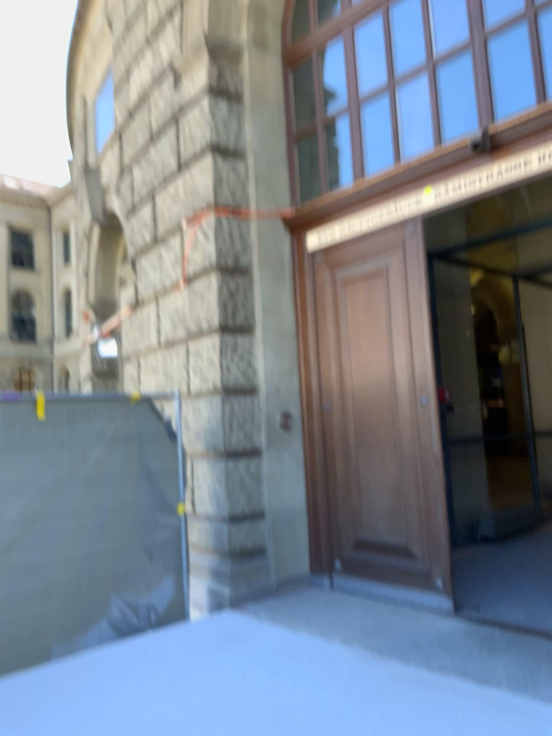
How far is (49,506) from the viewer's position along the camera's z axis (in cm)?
436

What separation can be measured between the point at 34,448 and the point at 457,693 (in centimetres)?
300

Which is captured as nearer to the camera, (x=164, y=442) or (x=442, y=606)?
(x=442, y=606)

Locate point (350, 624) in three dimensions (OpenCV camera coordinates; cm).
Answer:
(49, 173, 418)

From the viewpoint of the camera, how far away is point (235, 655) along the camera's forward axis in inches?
148

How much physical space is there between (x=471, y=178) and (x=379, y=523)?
8.47ft

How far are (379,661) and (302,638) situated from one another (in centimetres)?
64

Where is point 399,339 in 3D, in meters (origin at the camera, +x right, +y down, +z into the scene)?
(0.92, -0.20, 4.68)

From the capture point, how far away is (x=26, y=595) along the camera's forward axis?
4285 millimetres

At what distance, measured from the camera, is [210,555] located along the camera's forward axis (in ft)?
16.4

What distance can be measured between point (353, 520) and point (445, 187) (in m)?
2.61

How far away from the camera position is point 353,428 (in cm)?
495

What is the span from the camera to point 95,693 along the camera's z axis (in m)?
3.37

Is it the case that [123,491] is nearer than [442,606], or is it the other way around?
[442,606]

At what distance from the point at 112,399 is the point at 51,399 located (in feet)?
1.56

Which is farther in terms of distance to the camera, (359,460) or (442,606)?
(359,460)

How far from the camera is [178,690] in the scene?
330cm

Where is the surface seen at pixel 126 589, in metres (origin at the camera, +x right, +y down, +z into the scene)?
(-1.16, 1.72, 4.78)

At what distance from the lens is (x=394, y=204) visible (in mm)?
4668

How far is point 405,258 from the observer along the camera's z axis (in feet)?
15.1

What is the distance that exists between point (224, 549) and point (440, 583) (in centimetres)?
166
